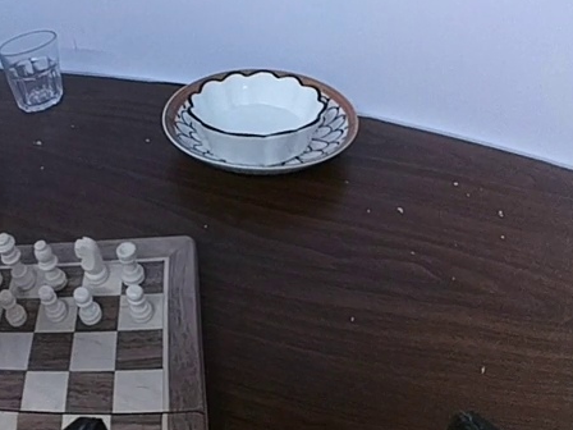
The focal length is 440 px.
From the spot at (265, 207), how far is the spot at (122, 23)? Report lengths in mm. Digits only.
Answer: 377
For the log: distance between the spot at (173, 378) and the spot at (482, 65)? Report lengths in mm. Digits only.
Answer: 477
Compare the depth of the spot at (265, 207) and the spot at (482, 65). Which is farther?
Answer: spot at (482, 65)
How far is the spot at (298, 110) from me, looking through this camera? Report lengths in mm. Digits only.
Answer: 471
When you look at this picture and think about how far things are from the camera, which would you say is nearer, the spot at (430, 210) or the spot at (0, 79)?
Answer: spot at (430, 210)
